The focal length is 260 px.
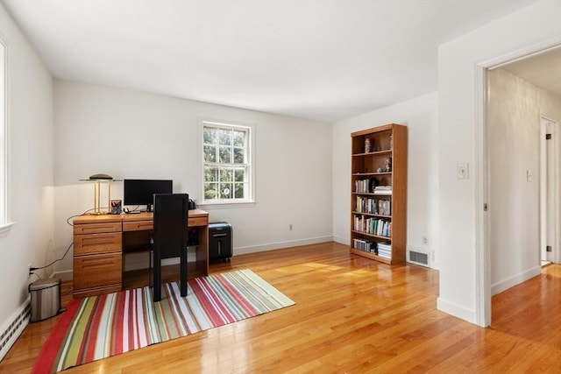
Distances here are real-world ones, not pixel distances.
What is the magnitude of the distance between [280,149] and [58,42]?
324 cm

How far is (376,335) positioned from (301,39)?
2.55 meters

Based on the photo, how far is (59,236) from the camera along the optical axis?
10.3ft

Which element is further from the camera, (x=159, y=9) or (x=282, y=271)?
(x=282, y=271)

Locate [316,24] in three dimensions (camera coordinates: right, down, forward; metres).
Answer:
(0.29, -1.32, 2.10)

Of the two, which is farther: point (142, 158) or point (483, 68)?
point (142, 158)

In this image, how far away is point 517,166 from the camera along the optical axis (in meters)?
3.03

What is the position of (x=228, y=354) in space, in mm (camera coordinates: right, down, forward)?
(-363, 1165, 1807)

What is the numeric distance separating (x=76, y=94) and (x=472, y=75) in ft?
14.2

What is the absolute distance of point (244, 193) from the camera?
4.57m

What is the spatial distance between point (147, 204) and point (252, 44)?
2.38 m

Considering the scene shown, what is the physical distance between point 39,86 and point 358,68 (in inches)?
132

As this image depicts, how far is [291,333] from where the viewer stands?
2.06 metres

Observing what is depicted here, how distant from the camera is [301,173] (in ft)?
16.6

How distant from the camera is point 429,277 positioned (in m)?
3.26

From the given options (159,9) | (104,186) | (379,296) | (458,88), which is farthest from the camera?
(104,186)

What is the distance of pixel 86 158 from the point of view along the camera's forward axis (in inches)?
130

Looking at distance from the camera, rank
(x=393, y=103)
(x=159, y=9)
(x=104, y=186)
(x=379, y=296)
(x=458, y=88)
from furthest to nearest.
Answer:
(x=393, y=103) > (x=104, y=186) > (x=379, y=296) > (x=458, y=88) > (x=159, y=9)

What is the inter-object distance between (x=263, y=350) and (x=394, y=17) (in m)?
2.68

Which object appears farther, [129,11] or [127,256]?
[127,256]

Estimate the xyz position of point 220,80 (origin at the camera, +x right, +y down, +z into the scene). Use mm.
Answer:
(-739, -1316, 3193)

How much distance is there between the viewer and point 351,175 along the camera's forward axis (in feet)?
15.0

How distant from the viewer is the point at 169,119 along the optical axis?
3814mm
